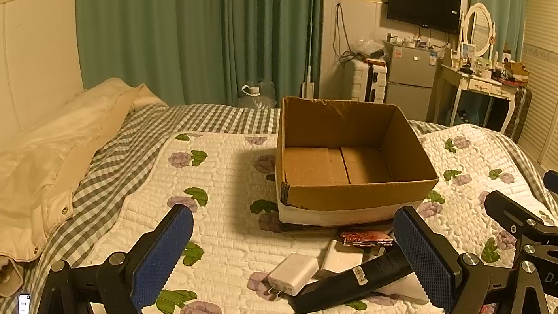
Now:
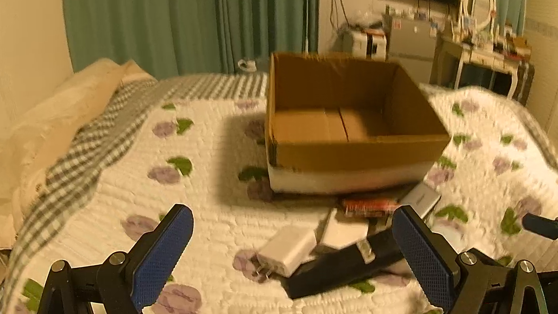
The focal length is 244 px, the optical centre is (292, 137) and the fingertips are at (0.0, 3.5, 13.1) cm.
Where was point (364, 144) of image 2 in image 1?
[362, 187]
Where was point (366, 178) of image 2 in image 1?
[363, 214]
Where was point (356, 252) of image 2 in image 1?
[352, 276]
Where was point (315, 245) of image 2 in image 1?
[317, 270]
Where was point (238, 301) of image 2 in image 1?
out of view
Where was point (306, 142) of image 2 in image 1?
[314, 185]
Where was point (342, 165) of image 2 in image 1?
[343, 204]
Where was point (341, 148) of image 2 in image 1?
[343, 191]
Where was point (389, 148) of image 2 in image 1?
[384, 188]
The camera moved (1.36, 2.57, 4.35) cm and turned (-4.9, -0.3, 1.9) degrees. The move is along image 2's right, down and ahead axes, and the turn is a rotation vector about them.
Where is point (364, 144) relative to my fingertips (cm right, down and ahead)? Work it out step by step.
In image 1: (362, 187)
Lens distortion: too large to triangulate
Estimated depth ≈ 22.9 cm
Right of the camera ≈ 7.0 cm
Down from the camera ≈ 0.7 cm
From the fingertips = (right, down, depth) - fingertips = (7.0, 0.7, 22.9) - (0.0, 3.5, 13.1) = (7.0, -2.8, 9.8) cm
If I closed now, would that point be between the fingertips? no
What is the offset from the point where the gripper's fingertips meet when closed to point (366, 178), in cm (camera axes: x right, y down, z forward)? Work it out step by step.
In image 1: (363, 214)
Lens distortion: too large to triangulate
Estimated depth ≈ 26.7 cm
Right of the camera ≈ 8.5 cm
Down from the camera ≈ 4.7 cm
From the fingertips = (right, down, depth) - fingertips = (8.5, 4.7, 26.7) - (0.0, 3.5, 13.1) = (8.5, 1.2, 13.6) cm
If I closed now, would that point be between the fingertips? no
